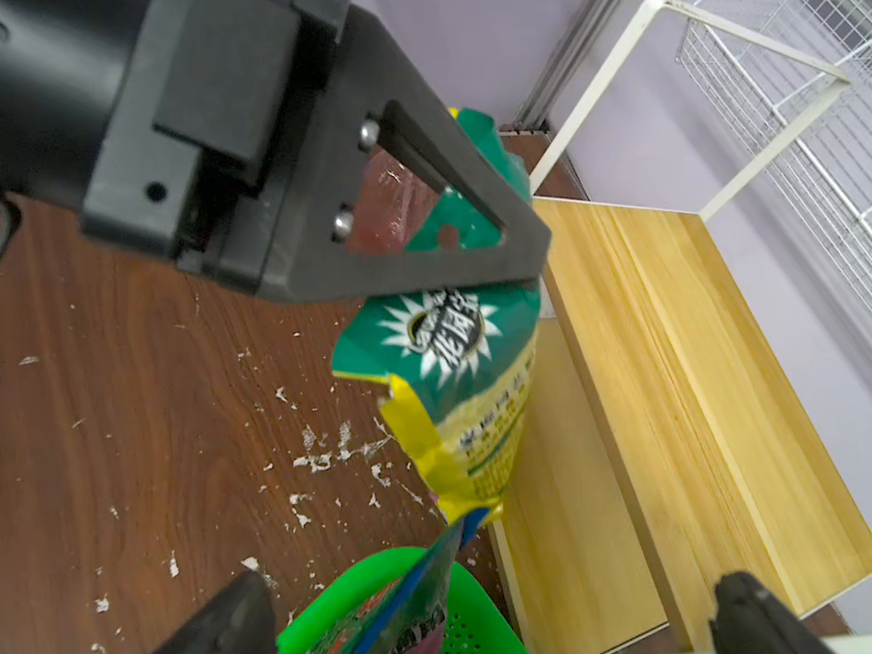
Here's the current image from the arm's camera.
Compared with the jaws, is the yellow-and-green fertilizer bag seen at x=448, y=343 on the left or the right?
left
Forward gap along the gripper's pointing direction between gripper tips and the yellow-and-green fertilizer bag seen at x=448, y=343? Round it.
6cm
